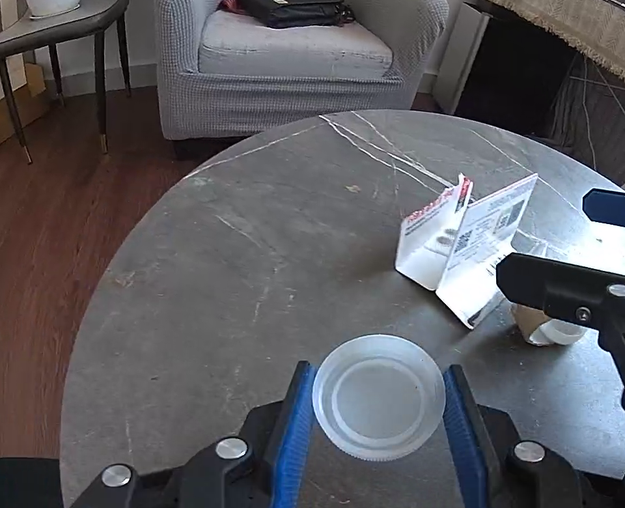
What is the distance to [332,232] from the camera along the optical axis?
210 mm

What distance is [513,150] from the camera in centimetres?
30.7

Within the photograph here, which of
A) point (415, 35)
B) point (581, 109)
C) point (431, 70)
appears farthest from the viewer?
point (431, 70)

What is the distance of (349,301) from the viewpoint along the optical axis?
181 millimetres

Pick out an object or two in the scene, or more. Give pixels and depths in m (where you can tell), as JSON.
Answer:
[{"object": "grey armchair", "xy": [291, 30], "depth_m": 0.927}, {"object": "clear plastic lid", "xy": [379, 396]}, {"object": "round dark marble table", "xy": [252, 245], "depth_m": 0.198}]

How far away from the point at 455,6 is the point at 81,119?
59.24 inches

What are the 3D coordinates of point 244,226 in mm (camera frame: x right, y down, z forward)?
(-35, -14, 206)

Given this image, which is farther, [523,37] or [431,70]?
[431,70]

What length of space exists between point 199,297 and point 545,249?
205mm

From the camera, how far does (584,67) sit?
122.2 centimetres

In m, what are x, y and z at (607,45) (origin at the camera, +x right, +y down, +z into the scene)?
(0.729, -0.563, 0.719)

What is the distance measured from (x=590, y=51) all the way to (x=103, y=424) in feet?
3.955

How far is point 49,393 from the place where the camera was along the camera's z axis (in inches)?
23.89

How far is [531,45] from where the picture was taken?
1.202 meters

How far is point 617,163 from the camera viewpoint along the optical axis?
1.130 metres

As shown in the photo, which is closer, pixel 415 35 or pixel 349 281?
pixel 349 281

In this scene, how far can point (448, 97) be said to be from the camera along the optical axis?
1442mm

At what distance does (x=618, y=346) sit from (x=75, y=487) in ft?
0.586
